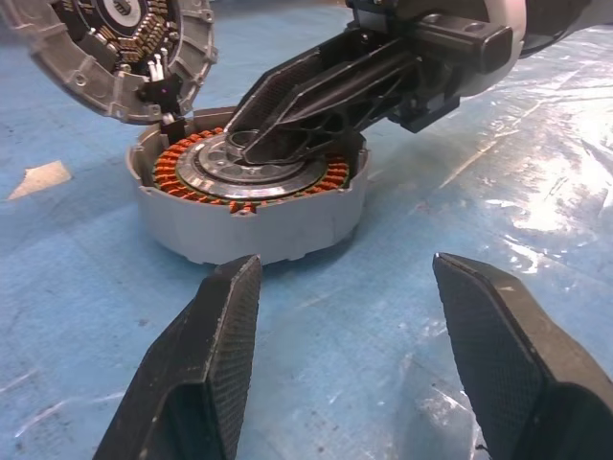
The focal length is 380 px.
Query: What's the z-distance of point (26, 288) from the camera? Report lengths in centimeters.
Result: approximately 13.0 centimeters
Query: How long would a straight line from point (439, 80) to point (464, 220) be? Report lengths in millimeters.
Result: approximately 63 millimeters
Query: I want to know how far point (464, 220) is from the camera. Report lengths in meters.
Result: approximately 0.172 meters
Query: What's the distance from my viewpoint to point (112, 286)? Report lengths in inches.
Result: approximately 5.2 inches
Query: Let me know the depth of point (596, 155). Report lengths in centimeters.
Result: approximately 22.8 centimeters
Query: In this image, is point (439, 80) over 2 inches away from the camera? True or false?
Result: true
